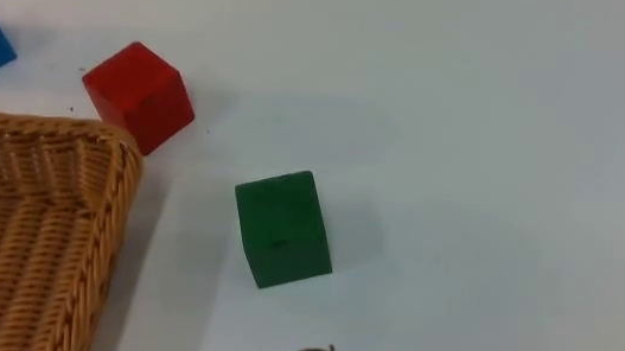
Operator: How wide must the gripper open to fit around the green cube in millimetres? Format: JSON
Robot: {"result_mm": 48}
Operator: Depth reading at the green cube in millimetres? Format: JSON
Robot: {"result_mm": 422}
